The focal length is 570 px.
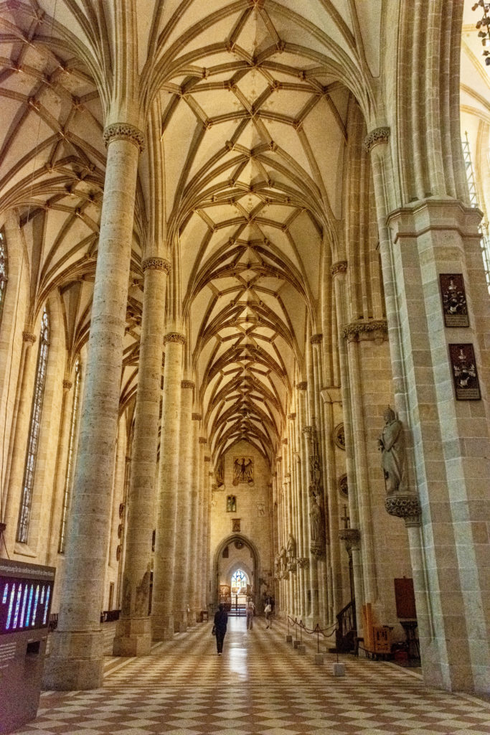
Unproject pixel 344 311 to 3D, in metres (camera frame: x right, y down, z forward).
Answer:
(2.93, -1.65, 17.00)

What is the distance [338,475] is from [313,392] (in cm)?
526

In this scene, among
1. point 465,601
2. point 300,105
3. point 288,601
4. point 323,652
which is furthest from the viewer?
point 288,601

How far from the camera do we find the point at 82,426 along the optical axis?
391 inches

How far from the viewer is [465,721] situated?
19.9ft

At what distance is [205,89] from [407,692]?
15603mm

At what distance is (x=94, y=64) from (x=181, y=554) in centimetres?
1771

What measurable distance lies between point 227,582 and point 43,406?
32.1 m

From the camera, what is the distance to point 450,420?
898 cm

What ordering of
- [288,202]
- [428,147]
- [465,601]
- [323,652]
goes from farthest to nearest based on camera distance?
[288,202], [323,652], [428,147], [465,601]

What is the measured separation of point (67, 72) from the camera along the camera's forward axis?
1499cm

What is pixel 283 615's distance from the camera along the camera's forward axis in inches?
1409

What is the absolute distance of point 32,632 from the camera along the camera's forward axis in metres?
5.80

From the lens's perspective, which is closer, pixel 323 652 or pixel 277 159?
pixel 323 652

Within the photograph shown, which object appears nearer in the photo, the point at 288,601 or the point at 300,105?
the point at 300,105

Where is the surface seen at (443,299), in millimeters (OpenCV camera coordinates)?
(3342, -1140, 9656)

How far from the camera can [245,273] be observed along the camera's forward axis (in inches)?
1071

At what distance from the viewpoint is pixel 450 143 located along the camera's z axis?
10828 mm

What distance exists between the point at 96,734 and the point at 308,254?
19693 mm

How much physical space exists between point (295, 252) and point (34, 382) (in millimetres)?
11592

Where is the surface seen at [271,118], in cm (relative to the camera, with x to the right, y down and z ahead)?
(84, -786, 1809)

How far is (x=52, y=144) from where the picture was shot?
17.5 metres

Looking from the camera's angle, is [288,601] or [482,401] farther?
[288,601]
